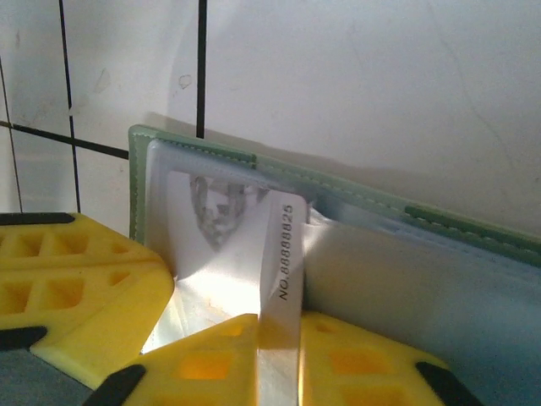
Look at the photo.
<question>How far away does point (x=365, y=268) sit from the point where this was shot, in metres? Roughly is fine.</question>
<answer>Around 0.08 m.</answer>
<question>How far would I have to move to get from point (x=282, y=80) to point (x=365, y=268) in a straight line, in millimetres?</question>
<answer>Around 52 mm.</answer>
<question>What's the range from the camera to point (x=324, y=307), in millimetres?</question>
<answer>Around 87 mm.</answer>
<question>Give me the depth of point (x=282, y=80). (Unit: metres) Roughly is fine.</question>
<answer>Around 0.09 m.</answer>
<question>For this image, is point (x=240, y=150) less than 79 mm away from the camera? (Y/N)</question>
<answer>N.</answer>
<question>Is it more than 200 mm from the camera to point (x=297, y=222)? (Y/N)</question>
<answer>N.</answer>
